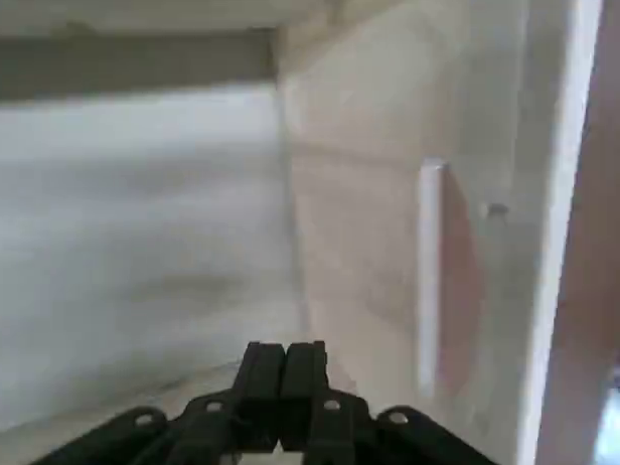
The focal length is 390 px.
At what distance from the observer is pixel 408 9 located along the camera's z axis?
0.462 ft

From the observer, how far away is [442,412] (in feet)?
0.57

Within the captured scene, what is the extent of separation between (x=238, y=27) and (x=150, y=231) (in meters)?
0.14

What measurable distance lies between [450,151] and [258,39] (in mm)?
168

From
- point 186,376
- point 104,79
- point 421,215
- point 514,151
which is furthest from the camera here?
point 186,376

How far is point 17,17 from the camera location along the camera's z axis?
0.612 ft

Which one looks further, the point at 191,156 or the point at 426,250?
the point at 191,156

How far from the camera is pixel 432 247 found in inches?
6.19

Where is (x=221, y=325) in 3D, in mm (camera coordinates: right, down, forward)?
(-66, 70, 292)

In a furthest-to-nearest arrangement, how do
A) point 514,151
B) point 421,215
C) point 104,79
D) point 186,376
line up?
1. point 186,376
2. point 104,79
3. point 421,215
4. point 514,151

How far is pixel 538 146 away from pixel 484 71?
2.9 centimetres

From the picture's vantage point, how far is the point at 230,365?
30.2 cm

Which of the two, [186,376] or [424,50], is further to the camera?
[186,376]

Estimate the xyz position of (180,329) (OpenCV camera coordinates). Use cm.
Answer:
(-9.4, 7.1, 28.1)

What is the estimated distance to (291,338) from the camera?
0.32 m

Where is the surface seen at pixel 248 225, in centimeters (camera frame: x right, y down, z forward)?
(-4.4, -0.5, 28.0)

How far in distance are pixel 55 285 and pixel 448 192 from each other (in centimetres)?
23.9

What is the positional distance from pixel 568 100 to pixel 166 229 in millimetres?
231

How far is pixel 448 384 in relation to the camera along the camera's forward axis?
0.17 m

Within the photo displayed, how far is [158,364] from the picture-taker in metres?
0.28

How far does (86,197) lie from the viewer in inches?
9.34

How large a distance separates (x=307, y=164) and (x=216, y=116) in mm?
66
